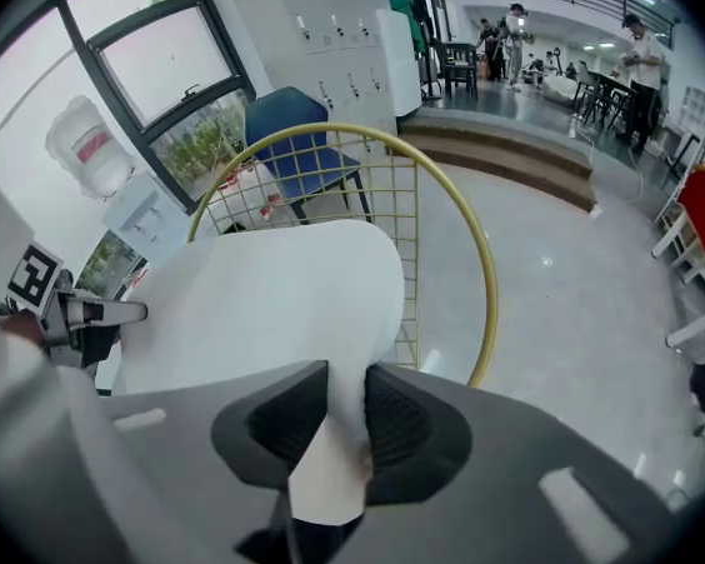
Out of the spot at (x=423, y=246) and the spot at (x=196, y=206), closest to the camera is the spot at (x=423, y=246).
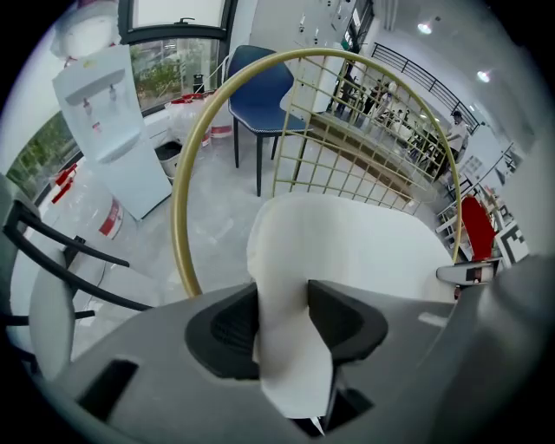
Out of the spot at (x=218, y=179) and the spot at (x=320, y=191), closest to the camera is the spot at (x=218, y=179).
